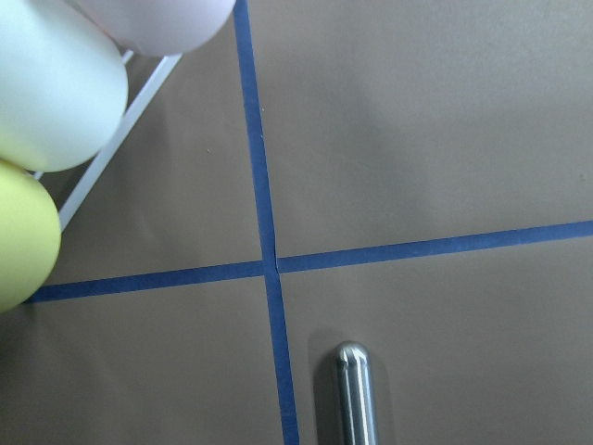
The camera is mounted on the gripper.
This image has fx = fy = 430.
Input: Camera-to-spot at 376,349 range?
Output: 27.2 cm
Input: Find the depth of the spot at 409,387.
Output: 27.1 cm
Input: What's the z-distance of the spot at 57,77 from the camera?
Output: 15.7 cm
